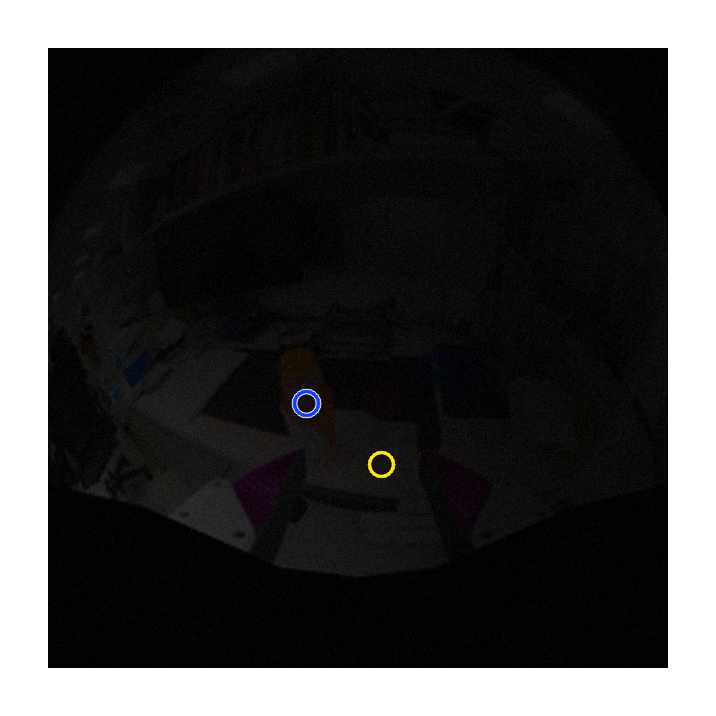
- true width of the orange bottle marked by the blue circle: 6.5 centimeters
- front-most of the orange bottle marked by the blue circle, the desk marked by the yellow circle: the orange bottle
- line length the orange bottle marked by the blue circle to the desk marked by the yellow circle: 17.8 centimeters
